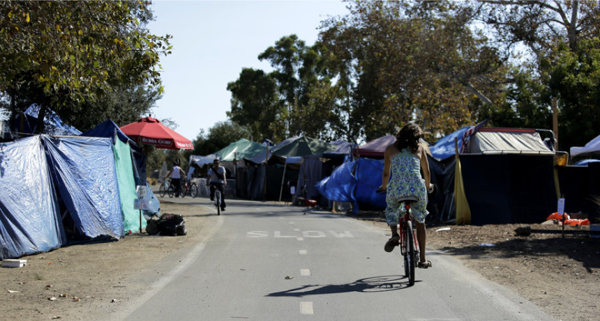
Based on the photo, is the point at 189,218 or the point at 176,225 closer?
the point at 176,225

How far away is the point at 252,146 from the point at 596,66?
27146mm

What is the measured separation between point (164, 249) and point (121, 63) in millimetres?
3493

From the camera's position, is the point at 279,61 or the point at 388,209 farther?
the point at 279,61

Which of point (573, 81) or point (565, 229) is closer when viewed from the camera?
point (565, 229)

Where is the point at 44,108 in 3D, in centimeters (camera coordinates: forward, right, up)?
(1577, -703, 144)

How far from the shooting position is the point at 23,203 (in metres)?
9.21

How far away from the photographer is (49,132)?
1694 cm

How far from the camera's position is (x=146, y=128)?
55.7ft

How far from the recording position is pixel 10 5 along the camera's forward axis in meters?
8.66

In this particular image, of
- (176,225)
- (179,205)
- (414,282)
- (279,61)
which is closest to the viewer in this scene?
(414,282)

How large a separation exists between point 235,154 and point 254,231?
24052mm

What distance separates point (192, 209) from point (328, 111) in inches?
954

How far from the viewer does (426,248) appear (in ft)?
36.7

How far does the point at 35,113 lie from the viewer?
17.3m

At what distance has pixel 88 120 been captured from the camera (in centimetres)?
1933

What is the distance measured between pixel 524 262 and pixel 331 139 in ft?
117

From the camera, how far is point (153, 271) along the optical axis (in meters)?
8.21

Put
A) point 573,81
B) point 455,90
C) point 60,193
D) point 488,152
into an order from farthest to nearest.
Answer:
point 455,90, point 573,81, point 488,152, point 60,193

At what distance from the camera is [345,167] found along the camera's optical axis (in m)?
21.1

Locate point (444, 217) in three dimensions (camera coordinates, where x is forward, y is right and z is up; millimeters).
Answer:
(16672, 4207, -1662)

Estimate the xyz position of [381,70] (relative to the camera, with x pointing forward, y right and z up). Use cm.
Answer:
(3095, 442, 486)

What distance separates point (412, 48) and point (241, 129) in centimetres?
4672
